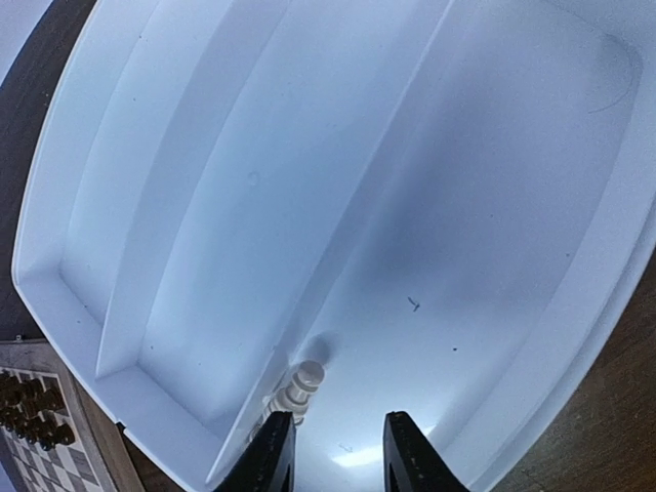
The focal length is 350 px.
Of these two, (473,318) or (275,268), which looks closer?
(473,318)

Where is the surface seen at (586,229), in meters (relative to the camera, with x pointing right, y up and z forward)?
(0.094, 0.005, 0.106)

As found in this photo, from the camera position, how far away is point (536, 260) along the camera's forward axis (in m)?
0.11

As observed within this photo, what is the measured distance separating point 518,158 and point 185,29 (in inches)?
7.11

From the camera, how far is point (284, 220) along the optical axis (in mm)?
142

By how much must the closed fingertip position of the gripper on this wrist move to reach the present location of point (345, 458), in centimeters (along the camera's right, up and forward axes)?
(0.4, -4.4, 4.6)

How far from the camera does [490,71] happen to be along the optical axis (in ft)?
0.38

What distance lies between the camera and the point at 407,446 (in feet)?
0.23

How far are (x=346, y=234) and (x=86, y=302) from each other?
0.596ft

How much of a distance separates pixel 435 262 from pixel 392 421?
0.06 meters

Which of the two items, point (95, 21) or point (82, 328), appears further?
point (82, 328)

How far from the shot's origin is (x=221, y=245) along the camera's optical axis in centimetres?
15.2

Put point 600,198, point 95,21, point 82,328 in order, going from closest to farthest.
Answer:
1. point 600,198
2. point 95,21
3. point 82,328

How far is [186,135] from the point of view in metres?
0.16

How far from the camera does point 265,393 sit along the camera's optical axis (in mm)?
147

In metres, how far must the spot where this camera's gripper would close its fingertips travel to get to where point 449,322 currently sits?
0.06

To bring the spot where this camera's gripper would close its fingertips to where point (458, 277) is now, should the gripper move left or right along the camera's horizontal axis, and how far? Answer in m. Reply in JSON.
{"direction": "right", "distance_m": 0.045}

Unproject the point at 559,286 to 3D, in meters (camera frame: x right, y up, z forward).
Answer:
(0.084, -0.016, 0.109)

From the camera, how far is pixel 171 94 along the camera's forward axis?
0.16 metres

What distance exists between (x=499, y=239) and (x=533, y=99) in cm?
5.6

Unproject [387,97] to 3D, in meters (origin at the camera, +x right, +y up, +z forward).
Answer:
(0.022, 0.057, 0.127)

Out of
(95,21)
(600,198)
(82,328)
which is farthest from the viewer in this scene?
(82,328)

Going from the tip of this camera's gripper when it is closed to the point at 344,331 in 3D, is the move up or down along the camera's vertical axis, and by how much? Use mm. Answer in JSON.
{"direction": "up", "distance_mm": 19}

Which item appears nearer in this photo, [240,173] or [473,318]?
[473,318]

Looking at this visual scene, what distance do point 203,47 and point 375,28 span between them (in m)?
0.09

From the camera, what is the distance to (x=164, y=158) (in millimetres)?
162
